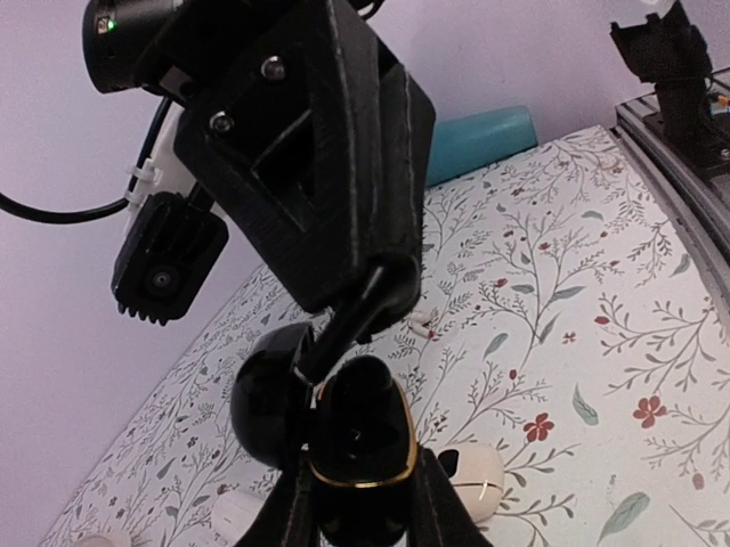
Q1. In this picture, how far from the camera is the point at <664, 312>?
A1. From the lens, the point at <664, 312> is about 192 millimetres away.

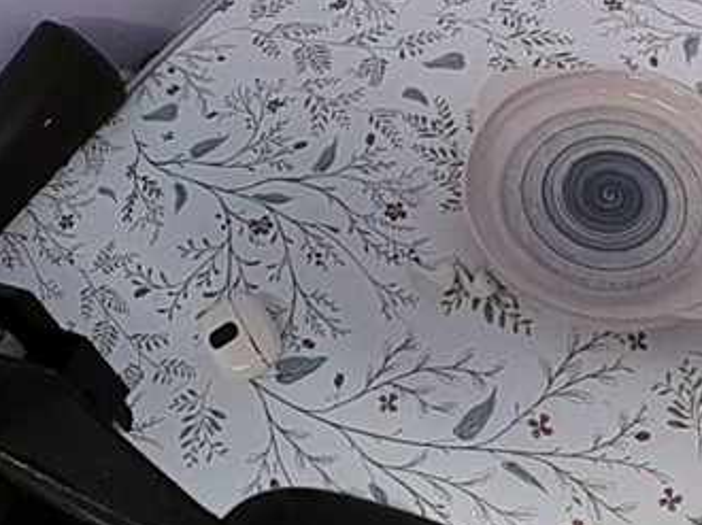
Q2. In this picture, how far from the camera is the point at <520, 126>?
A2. From the lens, the point at <520, 126> is about 464 millimetres away.

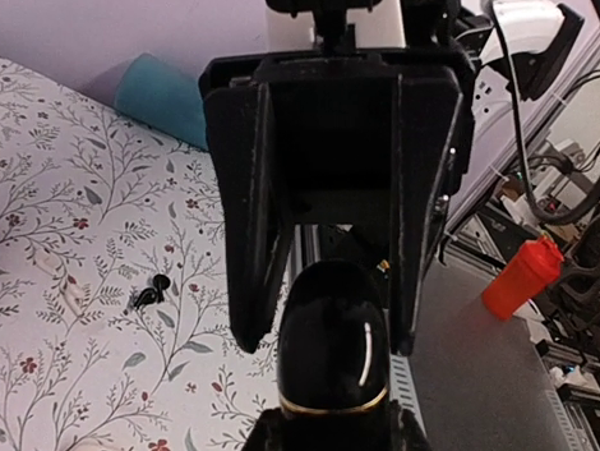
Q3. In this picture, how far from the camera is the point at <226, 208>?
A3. From the lens, the point at <226, 208> is about 118 millimetres away.

